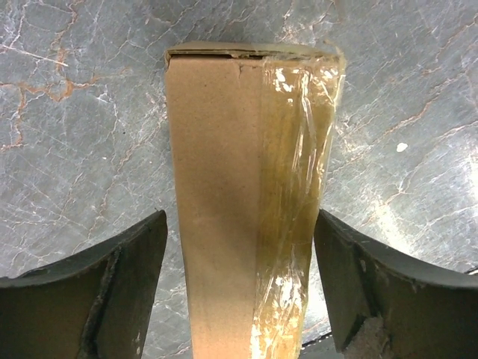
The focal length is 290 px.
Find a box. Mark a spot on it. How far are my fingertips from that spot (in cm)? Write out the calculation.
Where the fingertips would meet: at (238, 218), depth: about 14.9 cm
Box: at (251, 108), depth: about 10.4 cm
Ahead = object depth - fingertip depth = 10.4 - 14.9 = -4.5 cm
Right of the fingertips: about 0.5 cm
Down from the fingertips: about -4.5 cm
Straight-line distance = sqrt(ahead^2 + right^2 + down^2) = sqrt((-4.5)^2 + 0.5^2 + (-4.5)^2) = 6.4 cm
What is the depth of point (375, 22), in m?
0.164
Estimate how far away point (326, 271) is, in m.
0.126
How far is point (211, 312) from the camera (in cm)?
14.1
